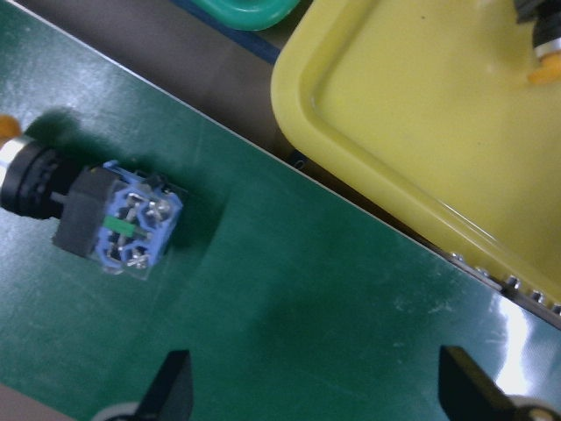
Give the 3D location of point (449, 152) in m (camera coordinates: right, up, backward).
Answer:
(0.099, 0.034, -0.244)

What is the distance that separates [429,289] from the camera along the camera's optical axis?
184 millimetres

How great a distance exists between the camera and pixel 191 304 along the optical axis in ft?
0.59

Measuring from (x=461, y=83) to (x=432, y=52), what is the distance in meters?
0.03

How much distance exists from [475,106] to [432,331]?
0.450 feet

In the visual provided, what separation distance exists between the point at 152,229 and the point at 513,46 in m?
0.23

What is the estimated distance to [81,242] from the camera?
0.469 ft

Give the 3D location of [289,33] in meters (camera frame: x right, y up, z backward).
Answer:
(0.002, 0.099, -0.231)

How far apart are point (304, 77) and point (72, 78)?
10.8 centimetres

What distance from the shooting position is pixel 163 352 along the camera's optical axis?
7.15 inches

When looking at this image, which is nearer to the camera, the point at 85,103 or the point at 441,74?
the point at 85,103

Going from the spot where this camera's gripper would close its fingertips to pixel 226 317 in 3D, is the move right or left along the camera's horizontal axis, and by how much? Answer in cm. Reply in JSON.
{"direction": "left", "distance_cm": 3.7}

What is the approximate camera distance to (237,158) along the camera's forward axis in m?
0.17

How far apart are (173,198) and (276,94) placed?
0.279ft

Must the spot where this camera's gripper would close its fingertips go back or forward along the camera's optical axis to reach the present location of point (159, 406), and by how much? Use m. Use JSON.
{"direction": "back", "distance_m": 0.050}

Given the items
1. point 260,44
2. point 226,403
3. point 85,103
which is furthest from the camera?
point 260,44

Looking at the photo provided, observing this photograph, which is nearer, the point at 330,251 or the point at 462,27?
the point at 330,251

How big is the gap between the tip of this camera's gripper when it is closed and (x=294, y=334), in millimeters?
25

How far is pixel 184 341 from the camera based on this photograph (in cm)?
18.1

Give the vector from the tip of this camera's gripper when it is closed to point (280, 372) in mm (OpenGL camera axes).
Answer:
(-13, -15, -26)

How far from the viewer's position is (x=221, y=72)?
23.3cm

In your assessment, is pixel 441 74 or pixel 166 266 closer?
pixel 166 266

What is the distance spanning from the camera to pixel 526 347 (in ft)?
0.62

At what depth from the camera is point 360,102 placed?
0.776ft

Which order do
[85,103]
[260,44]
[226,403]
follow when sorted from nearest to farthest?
[85,103] → [226,403] → [260,44]

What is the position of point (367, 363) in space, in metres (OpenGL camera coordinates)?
(0.038, -0.072, -0.187)

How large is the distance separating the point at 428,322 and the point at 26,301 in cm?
17.9
